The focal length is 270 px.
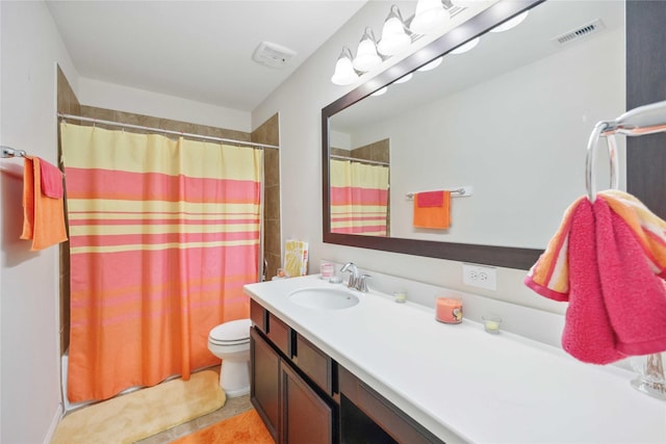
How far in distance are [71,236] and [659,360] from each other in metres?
2.67

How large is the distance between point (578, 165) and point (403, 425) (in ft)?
2.82

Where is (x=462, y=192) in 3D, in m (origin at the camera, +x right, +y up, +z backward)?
(0.51, 0.11, -1.08)

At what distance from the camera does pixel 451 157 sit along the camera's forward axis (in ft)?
3.68

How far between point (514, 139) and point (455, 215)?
33 centimetres

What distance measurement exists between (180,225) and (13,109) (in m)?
1.07

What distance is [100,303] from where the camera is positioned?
1856 millimetres

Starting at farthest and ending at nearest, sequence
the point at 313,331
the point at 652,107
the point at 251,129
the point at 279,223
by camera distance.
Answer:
the point at 251,129, the point at 279,223, the point at 313,331, the point at 652,107

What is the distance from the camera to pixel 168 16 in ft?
5.21

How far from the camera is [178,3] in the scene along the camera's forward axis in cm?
150

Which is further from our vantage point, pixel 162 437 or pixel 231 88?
pixel 231 88

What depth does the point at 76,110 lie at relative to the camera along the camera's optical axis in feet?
7.00

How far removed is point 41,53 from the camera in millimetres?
1426

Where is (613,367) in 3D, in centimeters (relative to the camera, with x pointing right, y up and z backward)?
(74, -38, -72)

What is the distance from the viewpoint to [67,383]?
1.76 metres

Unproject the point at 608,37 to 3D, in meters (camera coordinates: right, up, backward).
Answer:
(0.75, 0.50, -0.75)

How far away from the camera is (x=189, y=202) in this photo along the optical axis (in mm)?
2141

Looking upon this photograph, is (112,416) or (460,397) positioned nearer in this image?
(460,397)

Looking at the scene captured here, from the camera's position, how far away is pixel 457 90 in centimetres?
110

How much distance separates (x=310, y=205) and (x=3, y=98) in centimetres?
150

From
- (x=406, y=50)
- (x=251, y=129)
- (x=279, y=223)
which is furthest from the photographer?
(x=251, y=129)

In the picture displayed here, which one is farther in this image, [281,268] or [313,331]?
[281,268]

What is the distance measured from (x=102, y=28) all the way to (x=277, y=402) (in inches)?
93.4
